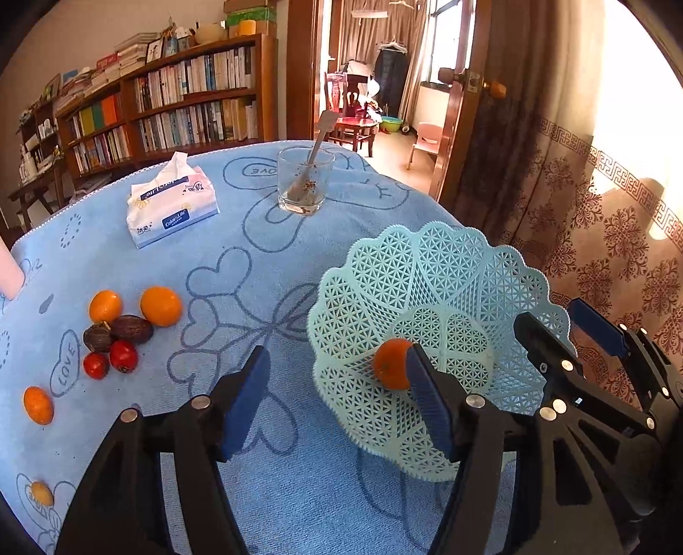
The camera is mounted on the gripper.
Question: What's the straight distance from the pale green lattice basket at <431, 272> over to the tissue pack at <170, 208>? Tell me briefly.
Answer: 12.3 in

Question: What's the straight distance from the spoon at <299, 182> over to the point at <203, 81>? Tell me briefly.
Answer: 44.5 in

Question: What's the straight distance from the point at <507, 290> over to the point at <242, 127>? Tell me briefly.
Answer: 48.4 in

Question: What's the straight distance from the point at <307, 369> over to the point at <136, 299>? Tell me briefly.
Answer: 7.7 in

Question: What's the straight distance from the point at <282, 324> over to the point at <425, 283>? Tell me briefly.
Answer: 5.4 in

Question: Does the spoon at <299, 182> or the pale green lattice basket at <431, 272> sit farther from the camera? Tell me briefly.
Answer: The spoon, I'd say.

Question: How far is the tissue pack at <170, 208> from where the picture was taken? Tell me briefly.
Answer: Approximately 10.7 in.

Question: Is the point at <307, 369> further away from the camera than the point at <425, 283>? Write 1 for yes and 0 for no.
Answer: 0

